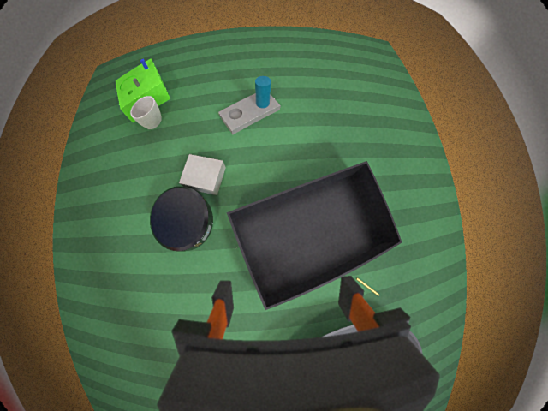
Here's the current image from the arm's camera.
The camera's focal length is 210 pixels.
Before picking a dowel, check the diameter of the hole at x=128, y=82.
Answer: 3.9 centimeters.
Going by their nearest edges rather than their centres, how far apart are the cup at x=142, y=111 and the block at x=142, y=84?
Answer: 0.6 centimeters.
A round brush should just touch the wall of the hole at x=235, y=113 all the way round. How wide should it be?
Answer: 2.2 centimeters.
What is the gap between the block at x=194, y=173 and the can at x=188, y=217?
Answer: 0.4 centimeters.
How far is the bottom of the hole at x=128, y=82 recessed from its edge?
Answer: 0.3 centimeters.
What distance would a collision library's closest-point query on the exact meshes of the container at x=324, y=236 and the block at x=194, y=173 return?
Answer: 4.0 centimeters.
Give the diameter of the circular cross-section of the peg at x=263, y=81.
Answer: 2.3 centimeters.
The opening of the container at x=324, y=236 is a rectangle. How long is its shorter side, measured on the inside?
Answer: 11.4 centimeters.
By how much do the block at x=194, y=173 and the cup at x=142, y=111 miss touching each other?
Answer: 10.3 centimeters.
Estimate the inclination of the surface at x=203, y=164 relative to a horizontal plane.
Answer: 0 deg.
